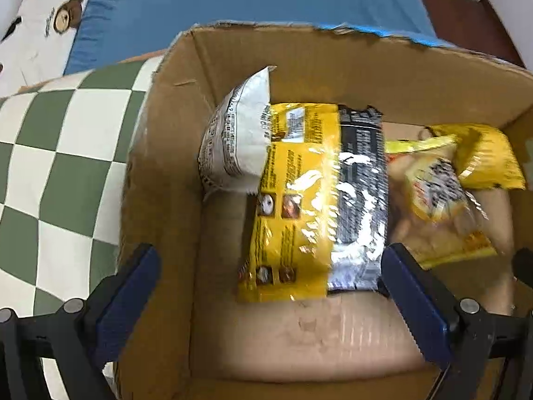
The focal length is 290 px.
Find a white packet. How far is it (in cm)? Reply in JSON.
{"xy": [235, 136], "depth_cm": 18.3}
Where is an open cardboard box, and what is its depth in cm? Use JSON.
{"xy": [361, 66], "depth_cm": 18.7}
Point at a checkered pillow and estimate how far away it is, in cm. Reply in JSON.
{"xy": [34, 174], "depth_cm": 23.0}
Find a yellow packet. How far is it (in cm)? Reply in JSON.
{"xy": [301, 202], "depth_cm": 19.1}
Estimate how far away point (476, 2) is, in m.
1.407
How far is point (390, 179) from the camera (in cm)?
21.0
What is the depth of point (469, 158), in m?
0.196
